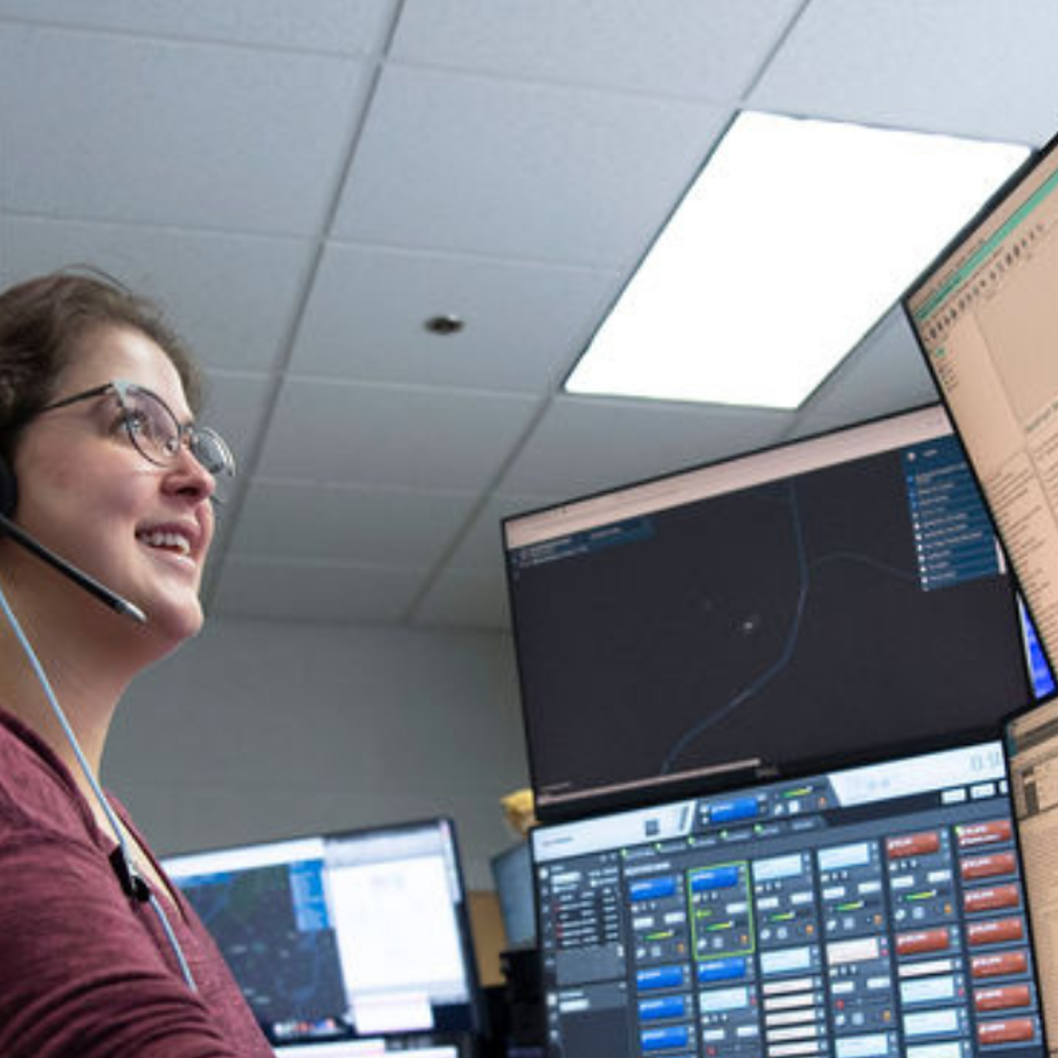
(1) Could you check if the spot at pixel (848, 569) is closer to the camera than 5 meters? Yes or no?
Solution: Yes.
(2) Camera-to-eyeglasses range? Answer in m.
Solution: 1.67
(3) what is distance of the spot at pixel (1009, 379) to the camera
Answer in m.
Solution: 1.85
